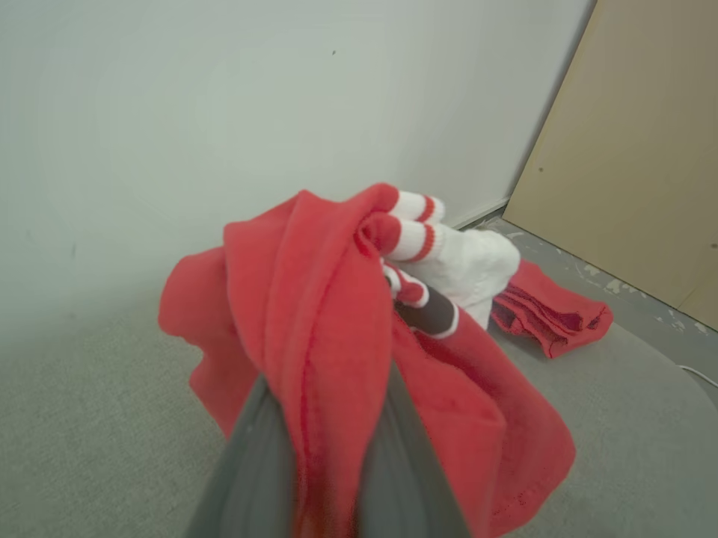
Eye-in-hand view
Of pixel (87,495) and pixel (413,164), the one with the larger depth is pixel (413,164).
Of pixel (682,60) and pixel (511,163), the one with the larger depth is pixel (511,163).
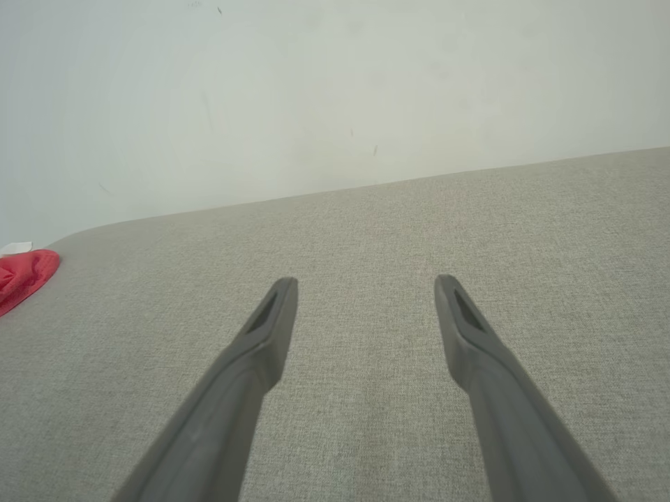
Of pixel (238,376) and pixel (319,437), the one with the larger depth is pixel (319,437).
Of pixel (641,451) and pixel (179,313), the one with the larger depth is pixel (179,313).
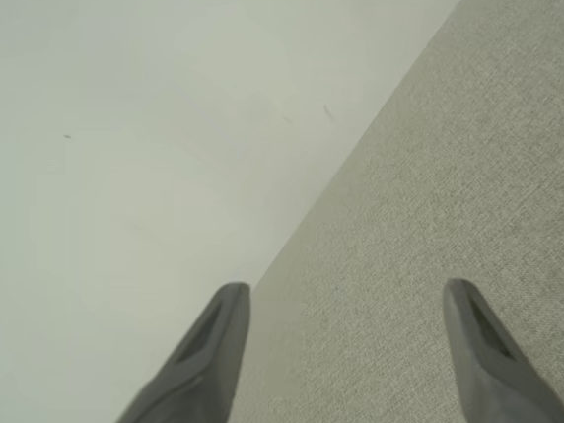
Of pixel (406,291) and pixel (50,129), the one with the larger depth is pixel (50,129).
Of pixel (13,252) and pixel (27,37), the one with the larger depth is pixel (13,252).
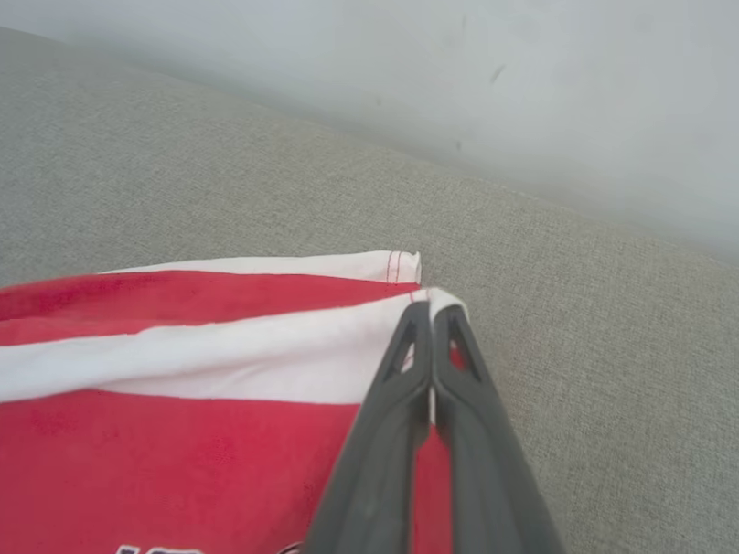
Of pixel (362,259) and pixel (79,64), the one with the larger depth is pixel (79,64).
Of pixel (566,523) and pixel (157,350), the one with the larger depth is pixel (157,350).
